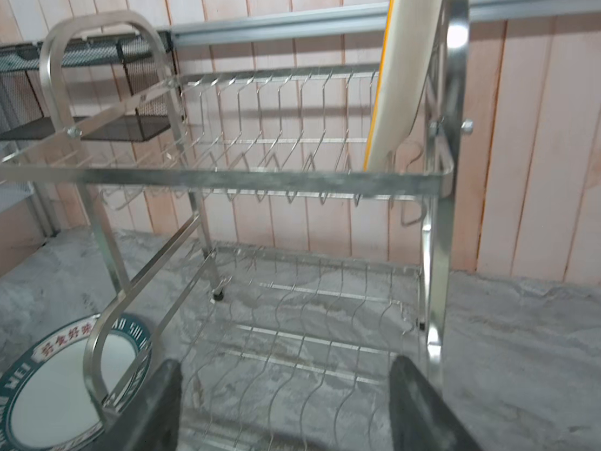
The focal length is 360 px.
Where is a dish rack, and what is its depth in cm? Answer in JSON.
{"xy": [300, 330], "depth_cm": 52.5}
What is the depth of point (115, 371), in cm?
49.7
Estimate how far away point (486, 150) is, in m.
0.532
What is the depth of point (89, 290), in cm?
66.2
